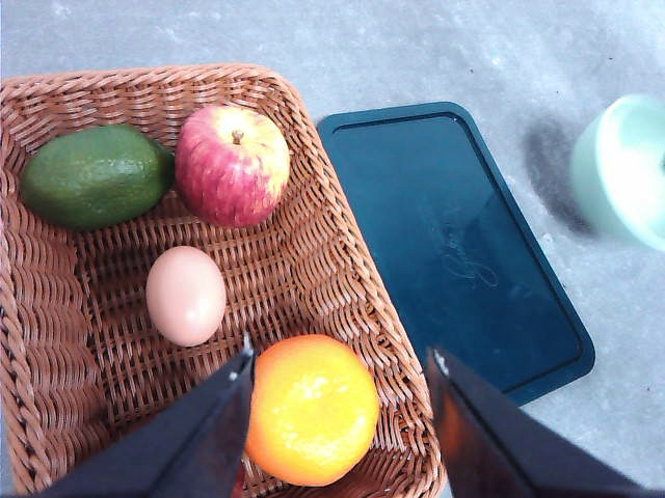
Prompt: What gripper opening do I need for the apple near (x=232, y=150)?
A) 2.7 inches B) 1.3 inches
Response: A

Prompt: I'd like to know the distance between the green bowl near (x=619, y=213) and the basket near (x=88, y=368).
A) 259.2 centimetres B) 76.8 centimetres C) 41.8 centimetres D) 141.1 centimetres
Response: C

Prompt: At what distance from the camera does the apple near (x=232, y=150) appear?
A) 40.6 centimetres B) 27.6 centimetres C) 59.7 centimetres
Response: B

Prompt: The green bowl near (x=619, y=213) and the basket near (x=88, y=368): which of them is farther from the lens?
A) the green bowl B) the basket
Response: A

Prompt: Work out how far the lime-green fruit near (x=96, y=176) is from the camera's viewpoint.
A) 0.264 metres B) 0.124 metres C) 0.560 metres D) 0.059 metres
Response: A

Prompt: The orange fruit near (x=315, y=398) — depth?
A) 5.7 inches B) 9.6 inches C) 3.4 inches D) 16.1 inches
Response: B

